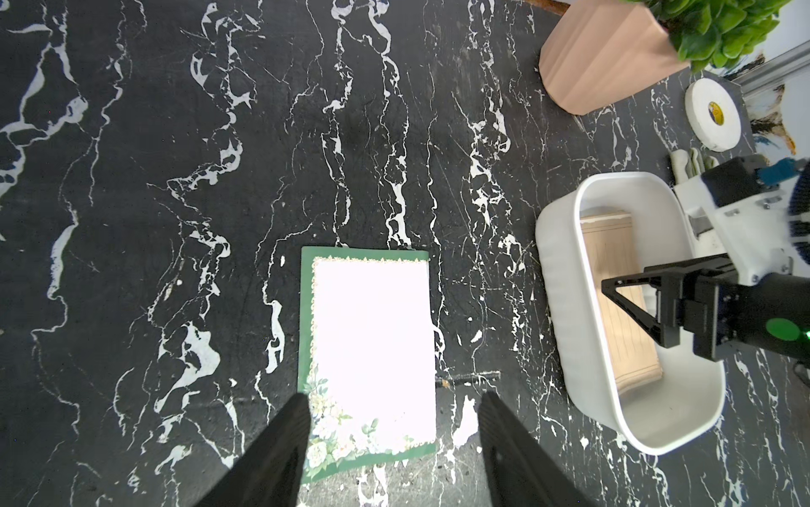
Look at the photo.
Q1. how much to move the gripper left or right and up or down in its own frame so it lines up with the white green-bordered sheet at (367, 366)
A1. 2.4 centimetres left, then 10.4 centimetres down

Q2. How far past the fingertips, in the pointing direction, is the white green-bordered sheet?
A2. 10.9 centimetres

